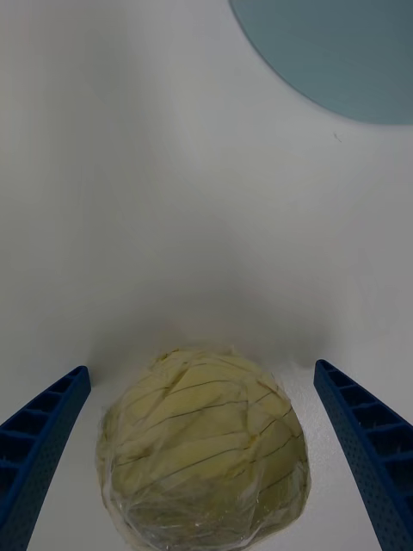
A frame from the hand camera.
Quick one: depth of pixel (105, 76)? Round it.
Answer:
6 in or so.
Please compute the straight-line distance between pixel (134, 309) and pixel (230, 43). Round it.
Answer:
~5 in
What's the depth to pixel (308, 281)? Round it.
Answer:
Somewhere near 6 in.
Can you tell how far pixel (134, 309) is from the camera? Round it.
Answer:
About 6 in from the camera.
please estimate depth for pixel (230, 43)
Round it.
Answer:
It's 6 in away.
